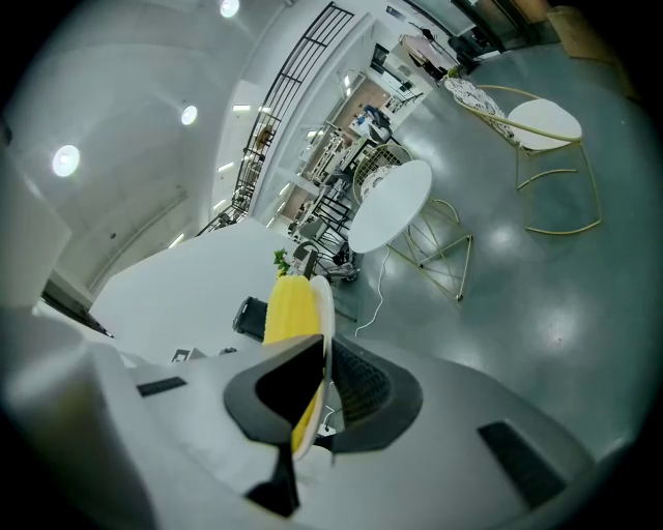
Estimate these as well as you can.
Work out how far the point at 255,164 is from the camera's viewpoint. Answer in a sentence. In camera coordinates, the point at 255,164 has a depth of 4697 mm.
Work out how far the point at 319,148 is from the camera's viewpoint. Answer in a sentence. In camera coordinates, the point at 319,148 has a depth of 4586 mm.
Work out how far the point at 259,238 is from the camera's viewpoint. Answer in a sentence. In camera coordinates, the point at 259,238 has a depth of 3700 mm.
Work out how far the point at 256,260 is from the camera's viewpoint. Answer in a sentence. In camera coordinates, the point at 256,260 has a depth of 3188 mm.
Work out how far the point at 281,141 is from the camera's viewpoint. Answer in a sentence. In camera coordinates, the point at 281,141 has a depth of 3940 mm.
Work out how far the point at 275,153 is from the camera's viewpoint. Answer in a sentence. In camera coordinates, the point at 275,153 has a depth of 4201 mm.
